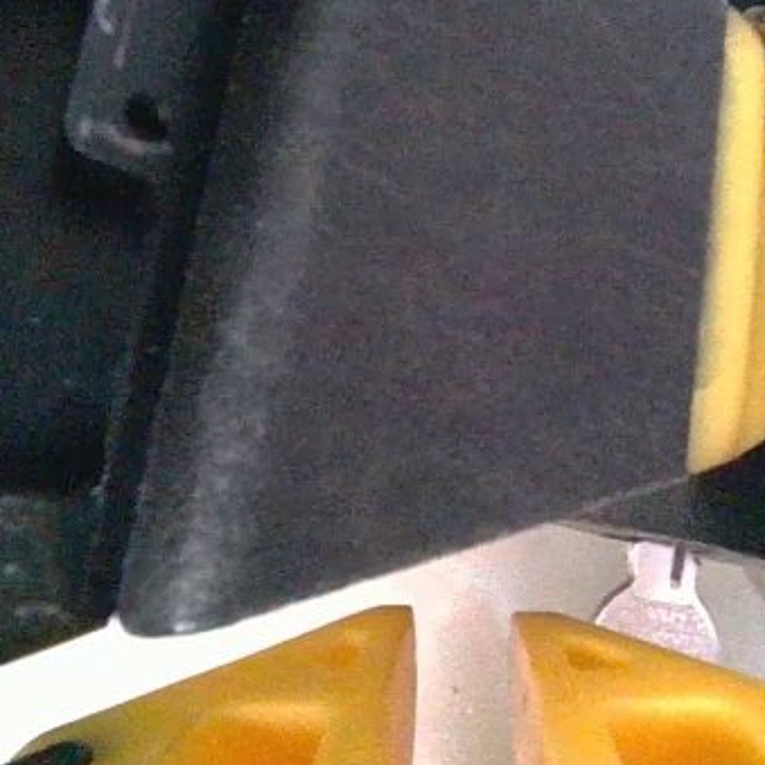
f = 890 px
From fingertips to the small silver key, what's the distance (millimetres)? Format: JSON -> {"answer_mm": 34}
